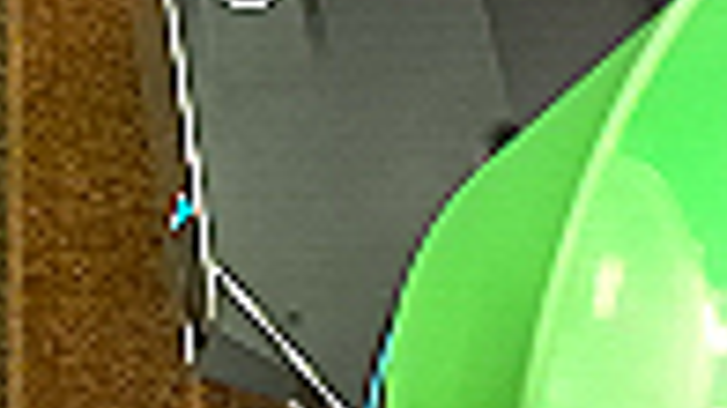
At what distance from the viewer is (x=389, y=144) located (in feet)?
1.517

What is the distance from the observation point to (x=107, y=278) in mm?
684

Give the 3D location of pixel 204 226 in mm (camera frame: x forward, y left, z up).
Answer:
(425, 102, -14)

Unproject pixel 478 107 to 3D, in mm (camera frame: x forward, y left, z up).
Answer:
(482, -80, 69)

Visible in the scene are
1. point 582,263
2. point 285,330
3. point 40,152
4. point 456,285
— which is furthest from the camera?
point 40,152

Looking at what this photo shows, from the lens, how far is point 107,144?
68.5cm

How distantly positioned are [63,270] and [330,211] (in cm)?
37.0

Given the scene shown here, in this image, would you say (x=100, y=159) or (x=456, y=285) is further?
(x=100, y=159)

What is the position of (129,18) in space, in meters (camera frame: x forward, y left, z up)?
(0.694, 0.250, 0.199)

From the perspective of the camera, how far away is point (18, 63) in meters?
0.661

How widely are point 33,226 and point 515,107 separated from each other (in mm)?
484

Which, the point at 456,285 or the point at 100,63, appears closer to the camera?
the point at 456,285

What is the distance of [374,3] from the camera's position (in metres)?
0.473

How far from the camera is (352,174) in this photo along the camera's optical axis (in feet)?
1.488

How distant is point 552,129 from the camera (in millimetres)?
135

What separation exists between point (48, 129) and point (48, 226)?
10.0 centimetres

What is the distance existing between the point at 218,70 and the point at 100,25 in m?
0.322

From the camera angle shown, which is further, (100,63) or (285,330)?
(100,63)

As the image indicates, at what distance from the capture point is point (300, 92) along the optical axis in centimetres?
45.2

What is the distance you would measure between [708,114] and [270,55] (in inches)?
12.79

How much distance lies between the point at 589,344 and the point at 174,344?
0.598 meters

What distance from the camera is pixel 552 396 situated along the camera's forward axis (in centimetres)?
17.7

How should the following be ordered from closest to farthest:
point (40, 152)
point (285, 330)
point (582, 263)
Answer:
point (582, 263) < point (285, 330) < point (40, 152)
